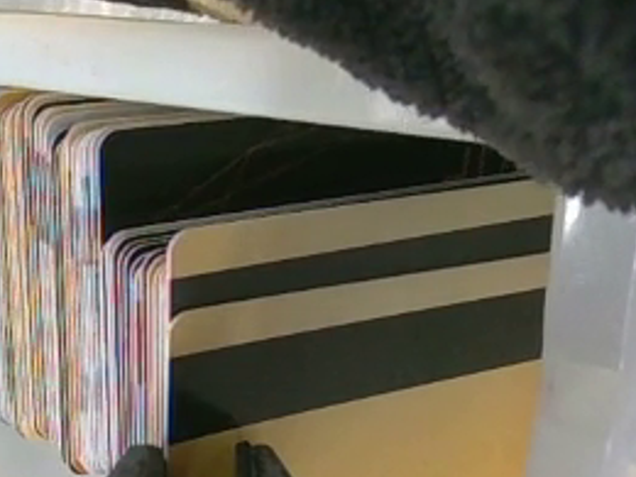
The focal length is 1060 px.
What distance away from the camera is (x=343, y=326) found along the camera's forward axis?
15.1 cm

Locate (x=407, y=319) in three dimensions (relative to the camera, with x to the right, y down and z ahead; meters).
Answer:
(0.013, 0.012, 0.157)

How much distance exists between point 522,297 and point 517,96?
111mm

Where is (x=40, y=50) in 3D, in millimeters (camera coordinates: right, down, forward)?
(-39, -26, 149)

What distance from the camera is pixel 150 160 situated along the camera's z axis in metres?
0.142

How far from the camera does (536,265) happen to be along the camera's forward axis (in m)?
0.168

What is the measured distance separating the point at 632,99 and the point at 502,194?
0.109 m

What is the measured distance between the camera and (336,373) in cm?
15.2

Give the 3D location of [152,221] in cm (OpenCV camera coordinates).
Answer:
(-2.3, -0.2, 14.4)

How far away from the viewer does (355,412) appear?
15.5 cm

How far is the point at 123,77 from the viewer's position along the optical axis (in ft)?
0.471

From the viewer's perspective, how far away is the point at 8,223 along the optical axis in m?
0.153

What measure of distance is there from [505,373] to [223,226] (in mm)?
57

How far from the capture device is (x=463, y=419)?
0.546ft

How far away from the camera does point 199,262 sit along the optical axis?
13.6cm
